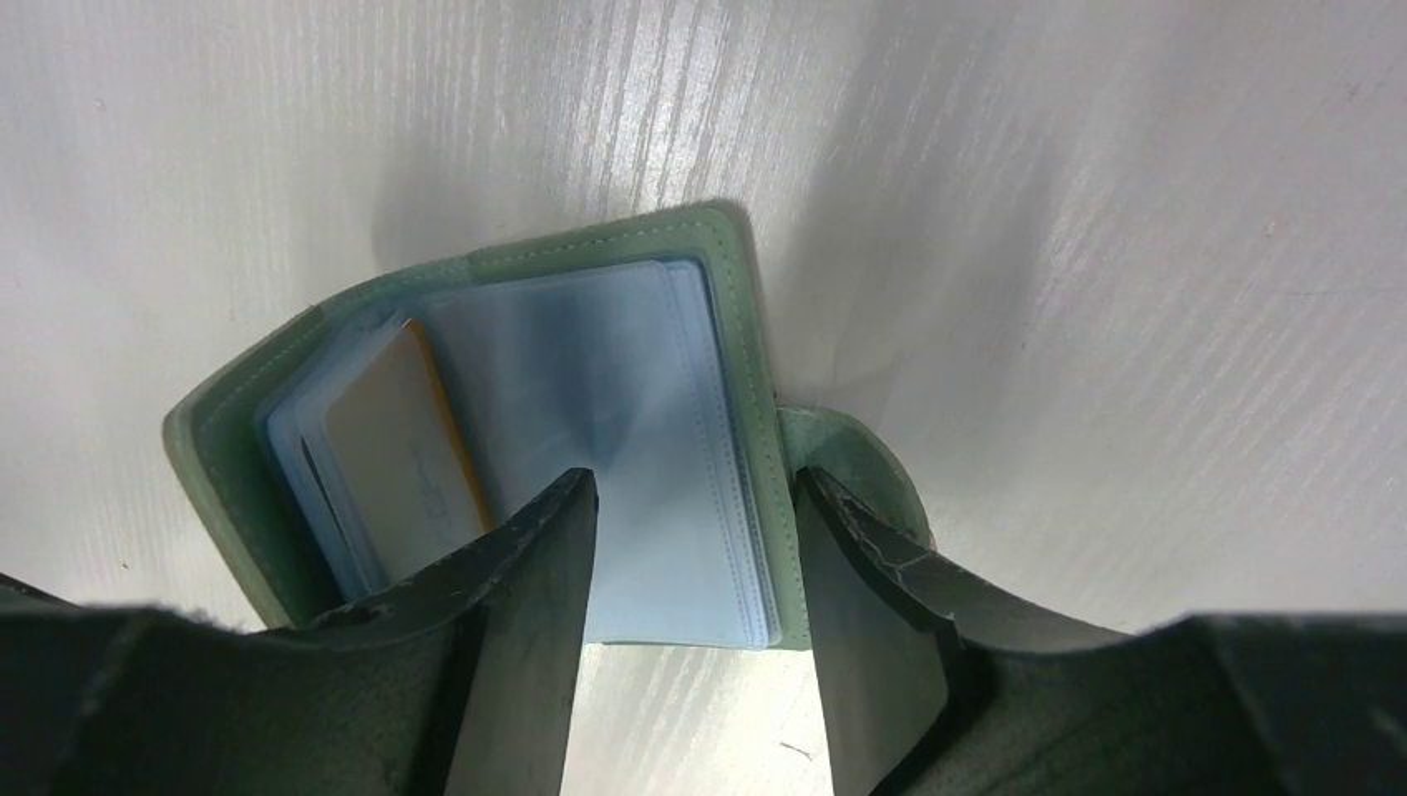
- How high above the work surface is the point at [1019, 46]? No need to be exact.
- 0 mm
